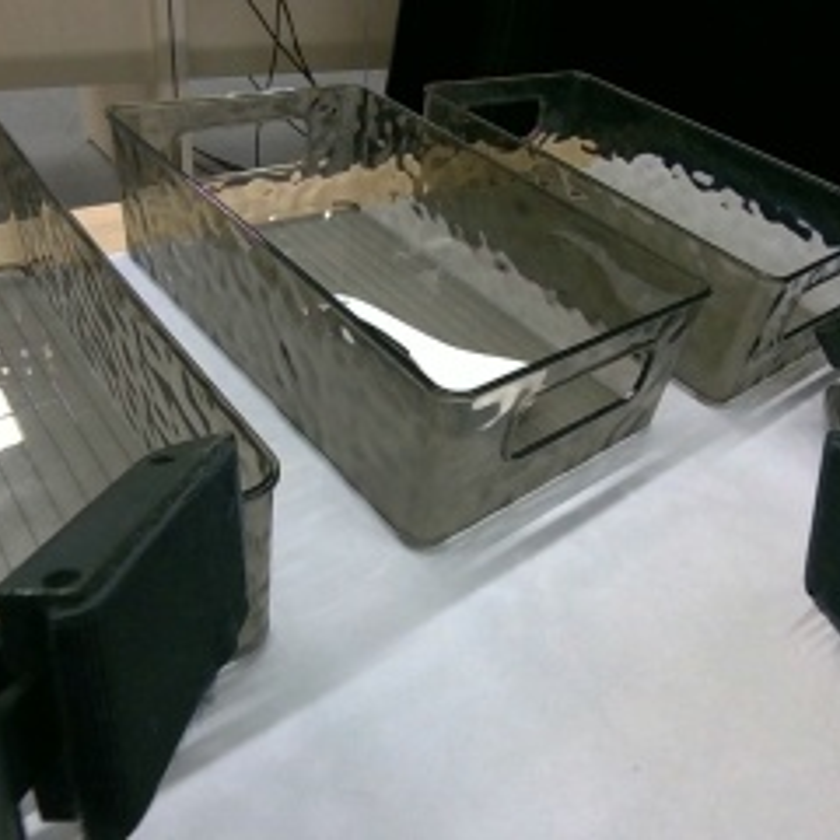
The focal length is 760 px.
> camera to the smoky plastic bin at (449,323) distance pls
40.4 cm
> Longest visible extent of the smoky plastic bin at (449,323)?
27.4 cm
